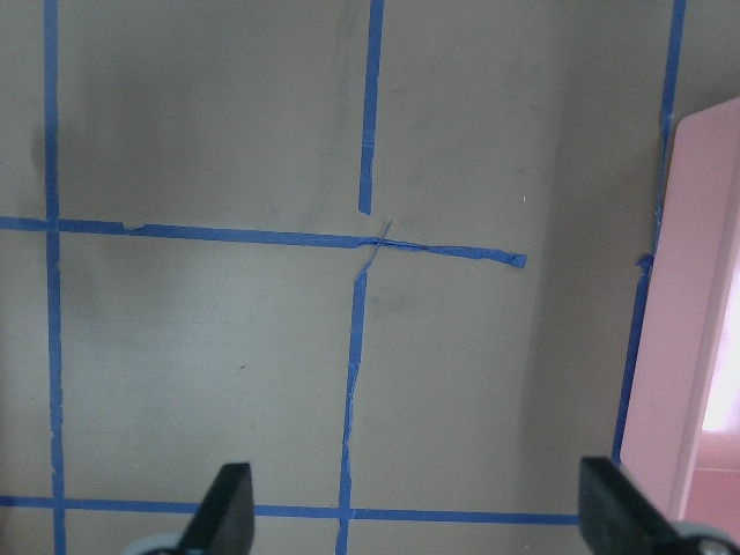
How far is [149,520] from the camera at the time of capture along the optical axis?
1.505 feet

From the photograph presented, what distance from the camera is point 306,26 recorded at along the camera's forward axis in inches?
15.93

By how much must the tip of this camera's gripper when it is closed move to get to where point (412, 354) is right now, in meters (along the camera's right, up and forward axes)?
(0.022, -0.004, 0.287)

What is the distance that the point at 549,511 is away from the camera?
0.47m

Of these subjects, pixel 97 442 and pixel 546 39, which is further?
pixel 97 442

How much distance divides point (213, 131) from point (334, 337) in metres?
0.19

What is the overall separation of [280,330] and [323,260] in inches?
2.64

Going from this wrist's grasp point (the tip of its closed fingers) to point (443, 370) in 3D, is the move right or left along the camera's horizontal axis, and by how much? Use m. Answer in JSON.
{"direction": "right", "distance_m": 0.048}

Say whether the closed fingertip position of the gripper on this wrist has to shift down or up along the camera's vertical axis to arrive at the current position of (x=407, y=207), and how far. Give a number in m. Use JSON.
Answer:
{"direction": "up", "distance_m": 0.115}

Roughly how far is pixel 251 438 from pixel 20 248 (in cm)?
23.9

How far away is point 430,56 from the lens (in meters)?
0.41

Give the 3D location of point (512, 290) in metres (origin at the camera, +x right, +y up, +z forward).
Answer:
(0.116, -0.009, 0.443)

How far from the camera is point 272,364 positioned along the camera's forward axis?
17.44 inches

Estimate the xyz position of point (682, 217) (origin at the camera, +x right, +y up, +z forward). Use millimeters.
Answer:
(236, 47, 406)

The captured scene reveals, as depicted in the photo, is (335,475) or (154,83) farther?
(335,475)

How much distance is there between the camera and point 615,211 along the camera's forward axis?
0.44 m

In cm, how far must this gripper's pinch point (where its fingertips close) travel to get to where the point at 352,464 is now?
31.6

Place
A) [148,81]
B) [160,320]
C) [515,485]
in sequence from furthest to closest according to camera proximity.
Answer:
[515,485], [160,320], [148,81]

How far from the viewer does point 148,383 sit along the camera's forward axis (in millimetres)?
441

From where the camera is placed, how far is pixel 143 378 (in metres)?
0.44

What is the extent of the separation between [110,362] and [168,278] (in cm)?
8.6

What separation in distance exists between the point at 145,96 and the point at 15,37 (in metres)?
0.10

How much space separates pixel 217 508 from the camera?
0.397 feet

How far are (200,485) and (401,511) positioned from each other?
174 millimetres

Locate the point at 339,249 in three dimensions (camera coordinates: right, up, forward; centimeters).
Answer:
(-2.6, 2.5, 43.1)

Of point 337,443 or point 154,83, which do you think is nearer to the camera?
point 154,83

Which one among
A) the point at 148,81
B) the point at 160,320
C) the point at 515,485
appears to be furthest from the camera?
the point at 515,485
